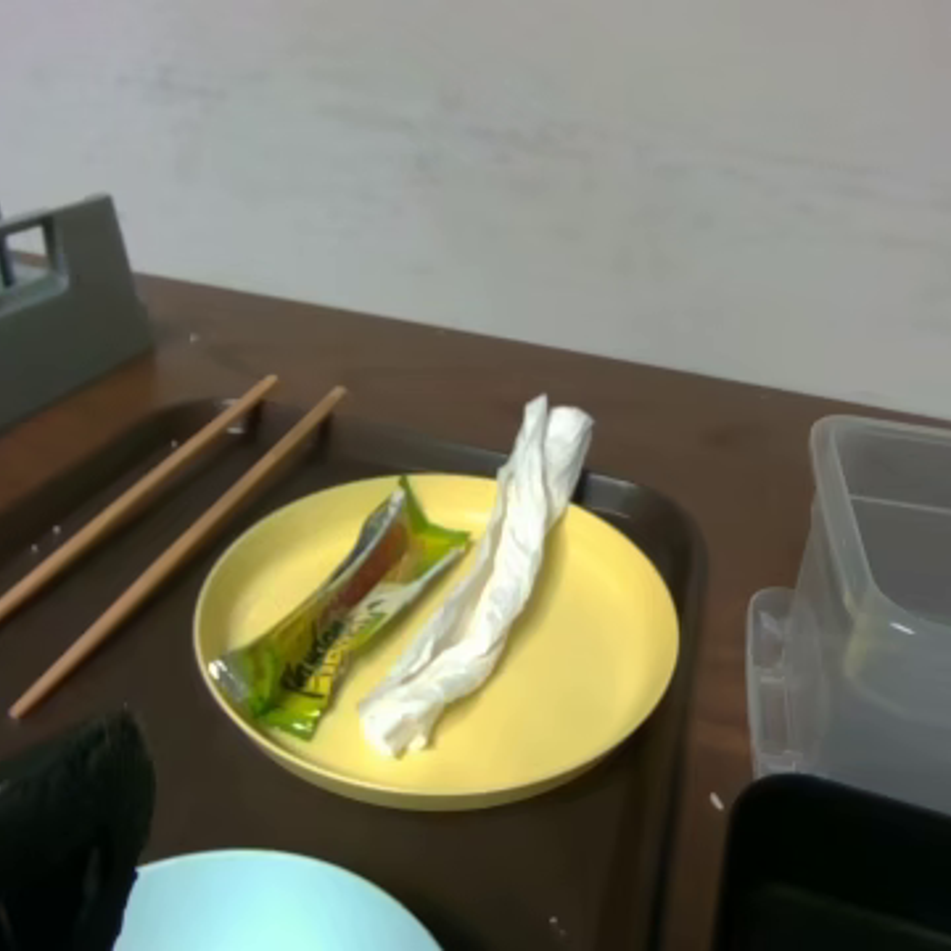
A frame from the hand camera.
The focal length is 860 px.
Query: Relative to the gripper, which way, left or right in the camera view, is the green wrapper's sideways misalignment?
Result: left
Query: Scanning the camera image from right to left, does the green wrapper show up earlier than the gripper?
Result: no
